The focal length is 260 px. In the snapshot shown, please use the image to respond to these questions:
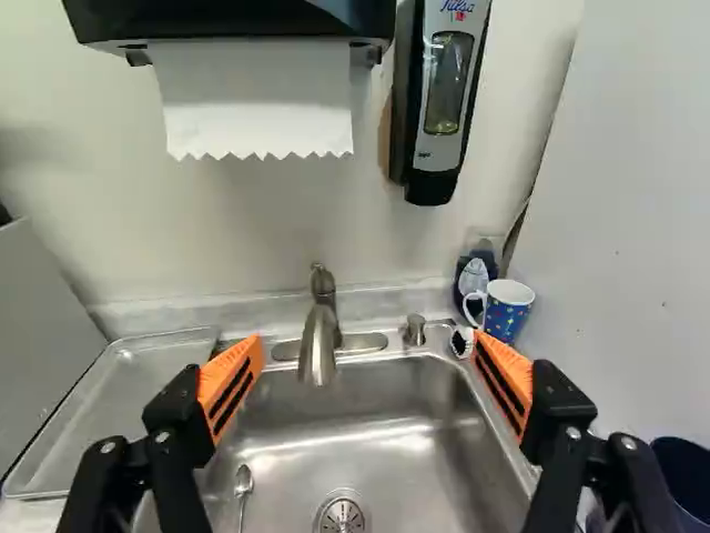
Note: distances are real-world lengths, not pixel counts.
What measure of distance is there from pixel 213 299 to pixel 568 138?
0.757 meters

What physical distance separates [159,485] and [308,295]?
54.1 centimetres

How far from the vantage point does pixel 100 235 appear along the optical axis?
1.646 ft

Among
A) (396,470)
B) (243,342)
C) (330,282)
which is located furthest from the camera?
(396,470)

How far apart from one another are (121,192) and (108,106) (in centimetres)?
14.0

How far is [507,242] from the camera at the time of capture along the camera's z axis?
60.8cm

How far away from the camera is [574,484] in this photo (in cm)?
8.5

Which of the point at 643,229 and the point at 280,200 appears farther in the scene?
the point at 280,200

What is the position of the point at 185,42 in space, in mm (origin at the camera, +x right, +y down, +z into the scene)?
(-173, -226, 247)

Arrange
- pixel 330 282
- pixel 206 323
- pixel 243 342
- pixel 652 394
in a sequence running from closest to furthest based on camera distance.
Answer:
pixel 243 342 → pixel 652 394 → pixel 330 282 → pixel 206 323

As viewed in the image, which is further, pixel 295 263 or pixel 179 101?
pixel 295 263

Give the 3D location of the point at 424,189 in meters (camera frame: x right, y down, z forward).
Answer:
(0.101, -0.150, 0.452)

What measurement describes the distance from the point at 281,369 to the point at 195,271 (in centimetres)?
28.2

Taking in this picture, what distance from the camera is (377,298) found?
65.0 cm

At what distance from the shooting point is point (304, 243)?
1.895ft

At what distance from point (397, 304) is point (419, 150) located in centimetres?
36.5

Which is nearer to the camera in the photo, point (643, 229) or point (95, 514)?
point (95, 514)

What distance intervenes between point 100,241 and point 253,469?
22.08 inches

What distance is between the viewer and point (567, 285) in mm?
447

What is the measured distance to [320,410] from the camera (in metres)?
0.605

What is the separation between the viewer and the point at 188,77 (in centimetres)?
26.1

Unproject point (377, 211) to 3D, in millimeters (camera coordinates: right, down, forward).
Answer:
(27, -139, 561)

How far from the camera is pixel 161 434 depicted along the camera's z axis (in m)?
0.100
